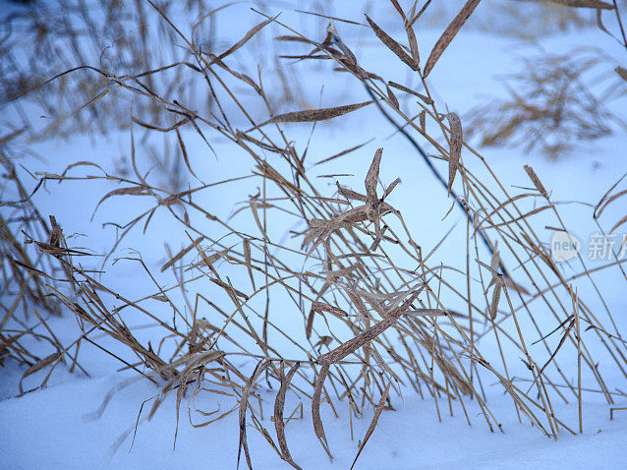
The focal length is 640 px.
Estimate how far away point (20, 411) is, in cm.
85.3
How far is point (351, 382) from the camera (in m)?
0.946
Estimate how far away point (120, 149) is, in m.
1.559
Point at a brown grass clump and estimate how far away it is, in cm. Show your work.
Location: (551, 105)
Edge pixels: (471, 127), (618, 86)
Span in the image = √((618 − 471)² + (127 − 86)²) = 153 px
Physical span ≈ 40.5 cm
Distance = focal length × physical span / span in the image = 640 × 40.5 / 153 = 169.4 cm
